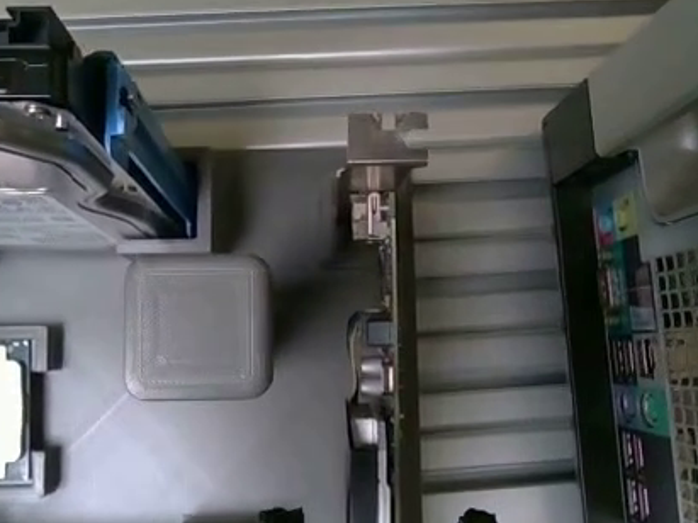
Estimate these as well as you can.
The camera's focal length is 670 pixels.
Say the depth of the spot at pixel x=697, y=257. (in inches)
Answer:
8.1 inches.
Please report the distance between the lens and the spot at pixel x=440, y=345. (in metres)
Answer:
Approximately 0.280 metres.
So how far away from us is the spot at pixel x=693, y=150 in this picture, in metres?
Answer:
The spot at pixel x=693, y=150 sits about 0.223 metres away.
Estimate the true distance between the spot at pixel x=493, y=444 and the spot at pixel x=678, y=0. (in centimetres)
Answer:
Looks like 17.5 centimetres.
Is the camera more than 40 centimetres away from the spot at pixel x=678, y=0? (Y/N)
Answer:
N
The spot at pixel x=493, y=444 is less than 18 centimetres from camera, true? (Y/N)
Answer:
N
